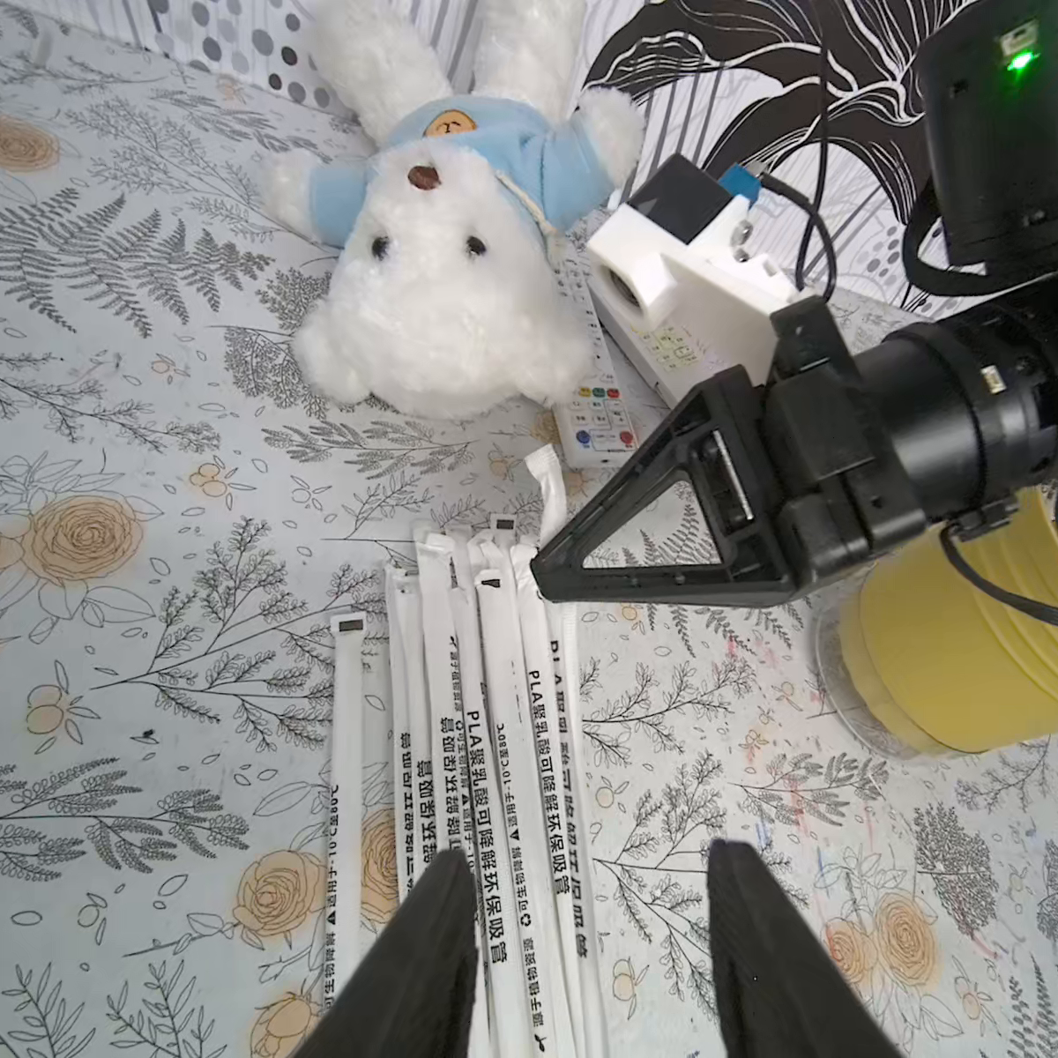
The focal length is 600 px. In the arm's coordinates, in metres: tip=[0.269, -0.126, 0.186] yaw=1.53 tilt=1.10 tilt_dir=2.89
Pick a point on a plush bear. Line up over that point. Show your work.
Plush bear: pixel (435, 302)
Where the gripper would land: (415, 920)
Error right in the image ≈ -0.038 m, after correcting for the viewing angle (in raw pixels, the point is right of the landing spot)
Error up in the image ≈ 0.228 m
Image right, in the arm's axes = (cos(yaw), sin(yaw)) = (cos(1.53), sin(1.53)) = (0.041, 0.999)
Image up, in the arm's axes = (-sin(yaw), cos(yaw)) = (-0.999, 0.041)
Move = error right × image right + error up × image up = -0.038 × (0.041, 0.999) + 0.228 × (-0.999, 0.041) = (-0.229, -0.029) m
Goal = tip + move = (0.269, -0.126) + (-0.229, -0.029) = (0.040, -0.155) m
Distance to move = √((-0.229)² + (-0.029)²) = 0.231 m
Already lined up (within 0.02 m)? 0.231 ≥ 0.02, so no
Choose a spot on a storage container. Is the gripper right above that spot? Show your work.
Storage container: pixel (1010, 659)
Where the gripper would land: (415, 920)
Error right in the image ≈ 0.231 m
Error up in the image ≈ 0.093 m
Image right, in the arm's axes = (cos(yaw), sin(yaw)) = (cos(1.53), sin(1.53)) = (0.041, 0.999)
Image up, in the arm's axes = (-sin(yaw), cos(yaw)) = (-0.999, 0.041)
Move = error right × image right + error up × image up = 0.231 × (0.041, 0.999) + 0.093 × (-0.999, 0.041) = (-0.083, 0.235) m
Goal = tip + move = (0.269, -0.126) + (-0.083, 0.235) = (0.186, 0.109) m
Distance to move = √((-0.083)² + 0.235²) = 0.249 m
Lined up (within 0.02 m)? 0.249 ≥ 0.02, so no
